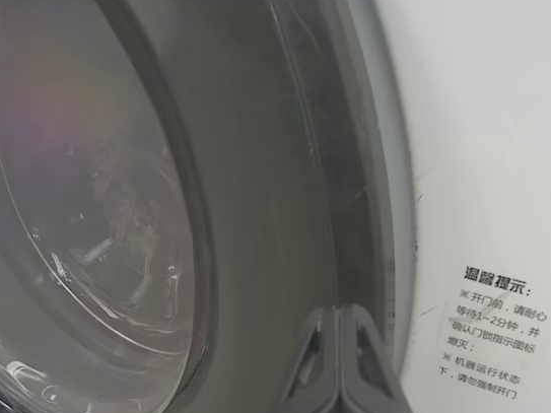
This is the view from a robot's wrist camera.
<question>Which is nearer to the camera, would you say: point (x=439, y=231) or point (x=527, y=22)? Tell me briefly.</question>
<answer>Looks like point (x=527, y=22).</answer>
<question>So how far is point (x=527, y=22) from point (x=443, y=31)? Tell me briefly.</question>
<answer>About 25 mm apart.</answer>
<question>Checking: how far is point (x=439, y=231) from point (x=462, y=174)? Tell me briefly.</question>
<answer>About 22 mm.</answer>
